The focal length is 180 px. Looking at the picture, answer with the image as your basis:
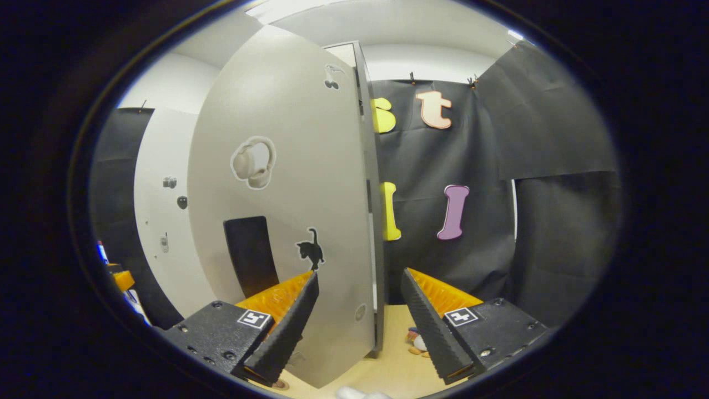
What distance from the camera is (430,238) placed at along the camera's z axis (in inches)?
30.41

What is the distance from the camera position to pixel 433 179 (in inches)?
30.19

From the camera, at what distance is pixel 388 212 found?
81.6 centimetres

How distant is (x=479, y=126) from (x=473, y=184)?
371 mm

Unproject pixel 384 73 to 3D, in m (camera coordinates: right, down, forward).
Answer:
(0.185, -0.892, 0.823)

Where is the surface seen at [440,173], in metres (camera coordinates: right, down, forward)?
(0.400, -0.139, 0.758)

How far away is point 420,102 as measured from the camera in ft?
2.534

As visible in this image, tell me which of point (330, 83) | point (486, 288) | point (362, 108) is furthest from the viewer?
point (486, 288)

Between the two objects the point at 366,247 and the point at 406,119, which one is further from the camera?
the point at 406,119

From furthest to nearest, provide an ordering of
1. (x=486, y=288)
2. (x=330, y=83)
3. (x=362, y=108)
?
(x=486, y=288)
(x=362, y=108)
(x=330, y=83)

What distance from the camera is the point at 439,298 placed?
89mm

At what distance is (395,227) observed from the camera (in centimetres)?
80.7

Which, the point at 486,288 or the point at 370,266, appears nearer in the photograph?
the point at 370,266

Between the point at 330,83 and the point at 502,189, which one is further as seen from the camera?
the point at 502,189

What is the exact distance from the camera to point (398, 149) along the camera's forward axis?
2.658 ft

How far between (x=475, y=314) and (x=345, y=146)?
0.820ft

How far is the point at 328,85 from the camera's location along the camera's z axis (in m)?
0.211

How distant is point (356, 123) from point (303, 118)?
122 mm

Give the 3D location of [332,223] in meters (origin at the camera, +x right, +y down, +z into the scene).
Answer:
(-0.026, 0.033, 0.211)

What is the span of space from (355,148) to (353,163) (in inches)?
1.15

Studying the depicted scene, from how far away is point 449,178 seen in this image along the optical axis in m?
0.746

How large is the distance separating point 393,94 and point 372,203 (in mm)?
869

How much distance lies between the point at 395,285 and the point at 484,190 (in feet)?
2.323
